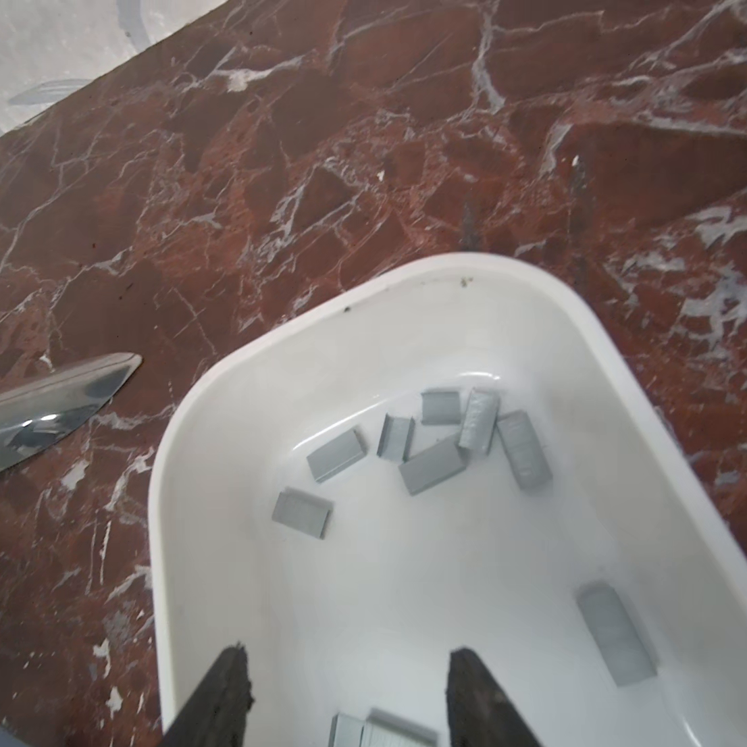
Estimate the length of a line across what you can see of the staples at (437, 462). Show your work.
Physical size ≈ 2.7 cm
Edges: (404, 481), (461, 450)
Size in the image = √((461 − 404)² + (481 − 450)²) = 65 px
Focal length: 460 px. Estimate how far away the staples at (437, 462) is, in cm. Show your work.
Distance = focal length × physical size ÷ size in the image = 460 × 2.7 ÷ 65 = 19.1 cm
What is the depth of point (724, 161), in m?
0.199
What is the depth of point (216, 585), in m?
0.177
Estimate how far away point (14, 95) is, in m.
0.476
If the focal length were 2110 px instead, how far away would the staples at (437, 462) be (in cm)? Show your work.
Distance = focal length × physical size ÷ size in the image = 2110 × 2.7 ÷ 65 = 87.6 cm
